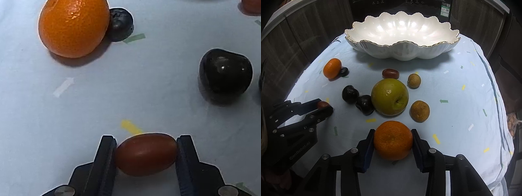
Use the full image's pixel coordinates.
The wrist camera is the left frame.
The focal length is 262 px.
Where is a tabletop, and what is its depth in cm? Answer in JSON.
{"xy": [29, 110], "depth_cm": 14.1}
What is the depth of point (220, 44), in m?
0.161
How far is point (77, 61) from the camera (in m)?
0.158
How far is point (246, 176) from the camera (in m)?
0.117
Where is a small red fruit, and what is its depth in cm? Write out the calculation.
Pixel: (145, 154)
Endpoints: (145, 133), (147, 176)
Span in the image = sqrt((147 - 145)**2 + (176 - 133)**2) = 43 px
True span ~ 2.0 cm
Depth = focal length * true span / span in the image = 262 * 2.0 / 43 = 12.2 cm
